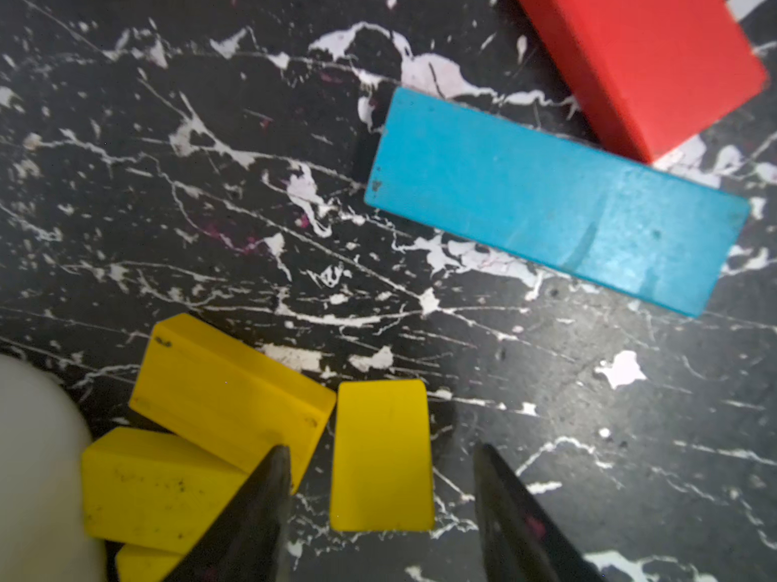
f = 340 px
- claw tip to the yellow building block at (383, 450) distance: 0.3 cm
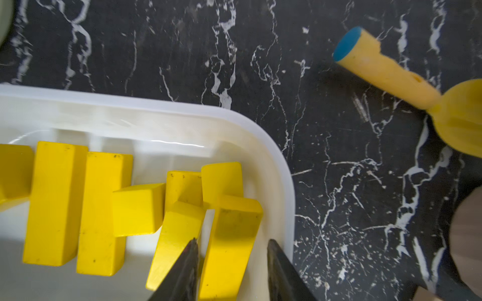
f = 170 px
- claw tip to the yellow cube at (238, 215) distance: 1.9 cm
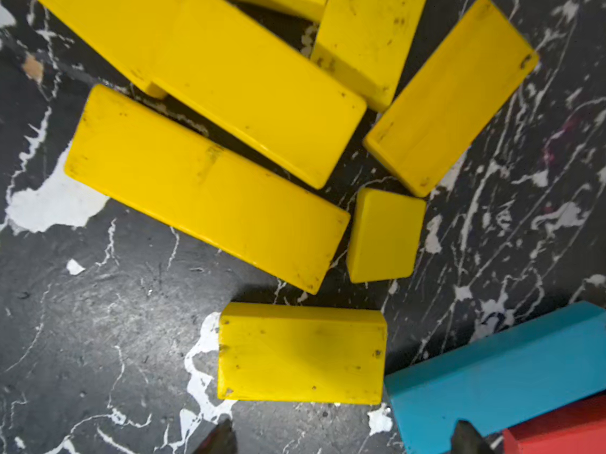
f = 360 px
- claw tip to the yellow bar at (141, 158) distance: 10.1 cm
